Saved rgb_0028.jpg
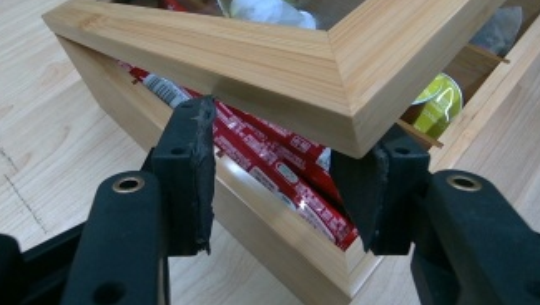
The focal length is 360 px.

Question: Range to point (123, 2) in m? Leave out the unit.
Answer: 0.234

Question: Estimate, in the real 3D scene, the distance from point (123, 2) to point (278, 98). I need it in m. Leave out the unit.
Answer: 0.195

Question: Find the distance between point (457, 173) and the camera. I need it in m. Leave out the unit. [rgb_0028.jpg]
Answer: 0.079

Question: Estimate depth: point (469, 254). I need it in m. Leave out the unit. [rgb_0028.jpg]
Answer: 0.060

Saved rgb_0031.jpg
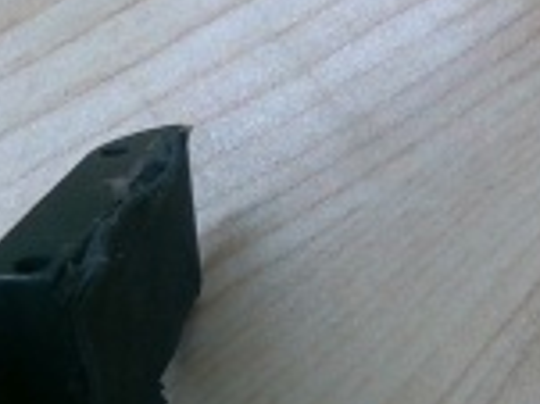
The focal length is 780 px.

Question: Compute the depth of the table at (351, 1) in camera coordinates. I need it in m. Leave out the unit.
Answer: 0.118

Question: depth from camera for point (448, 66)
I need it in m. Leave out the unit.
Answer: 0.112

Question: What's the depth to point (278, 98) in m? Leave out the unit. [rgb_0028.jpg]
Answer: 0.092

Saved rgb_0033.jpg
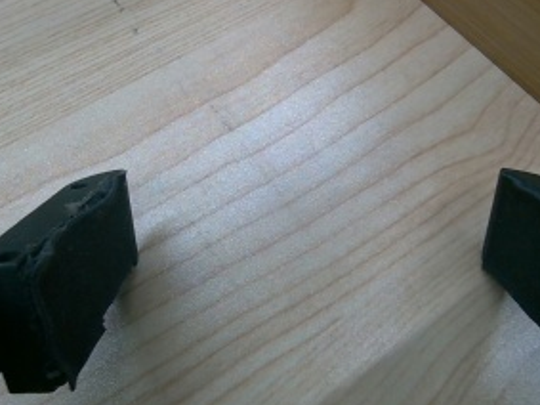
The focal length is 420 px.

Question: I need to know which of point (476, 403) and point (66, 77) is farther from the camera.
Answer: point (66, 77)

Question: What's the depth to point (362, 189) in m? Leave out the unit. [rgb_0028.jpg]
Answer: 0.091

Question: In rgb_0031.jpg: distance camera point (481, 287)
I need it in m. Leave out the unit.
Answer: 0.100

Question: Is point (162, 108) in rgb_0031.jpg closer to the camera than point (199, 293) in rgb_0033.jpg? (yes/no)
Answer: No

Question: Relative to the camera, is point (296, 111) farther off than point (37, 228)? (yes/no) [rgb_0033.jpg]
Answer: Yes

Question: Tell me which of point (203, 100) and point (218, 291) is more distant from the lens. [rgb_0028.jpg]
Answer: point (218, 291)

